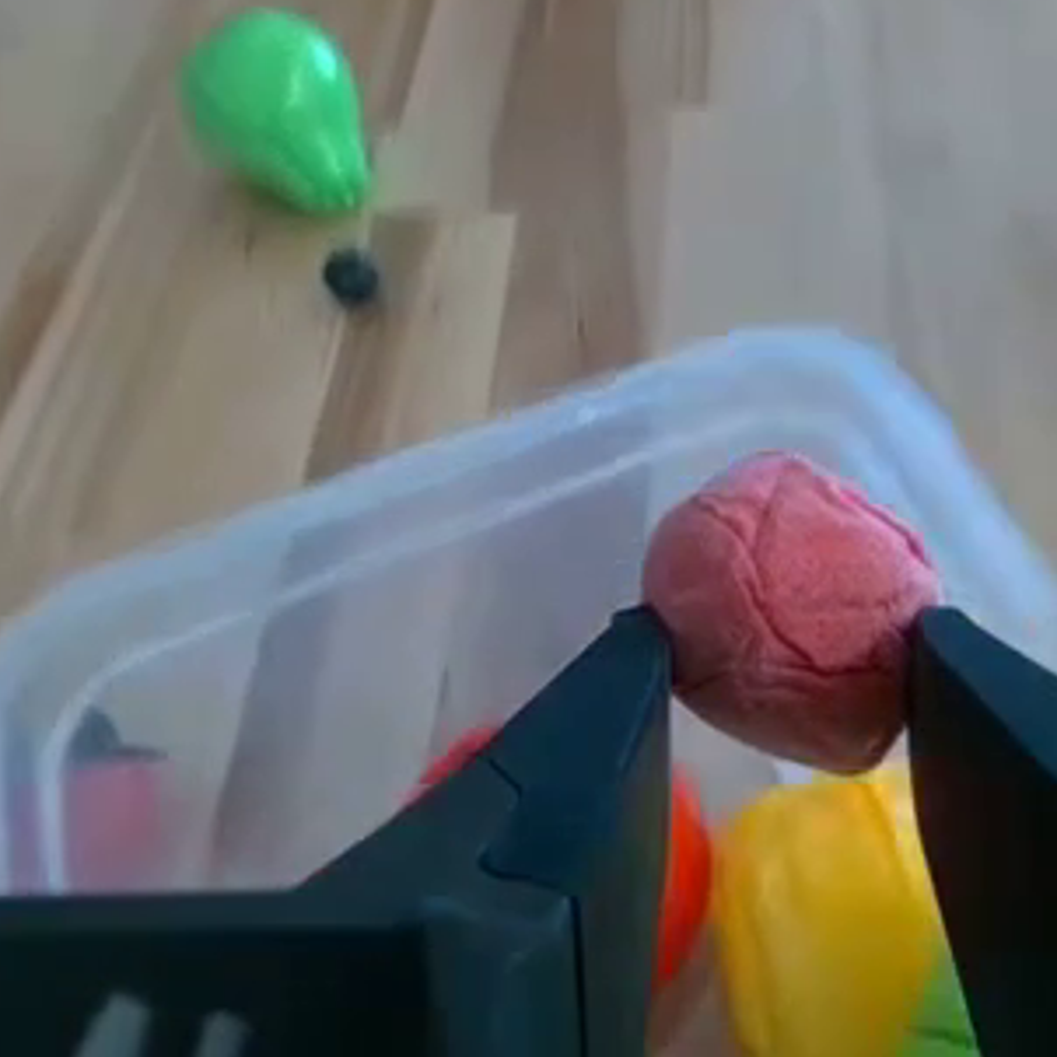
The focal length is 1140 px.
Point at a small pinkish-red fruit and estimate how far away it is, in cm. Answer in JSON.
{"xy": [785, 610], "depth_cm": 10.3}
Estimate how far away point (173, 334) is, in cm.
31.9
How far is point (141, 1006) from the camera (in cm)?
3.6
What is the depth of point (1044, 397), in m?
0.292
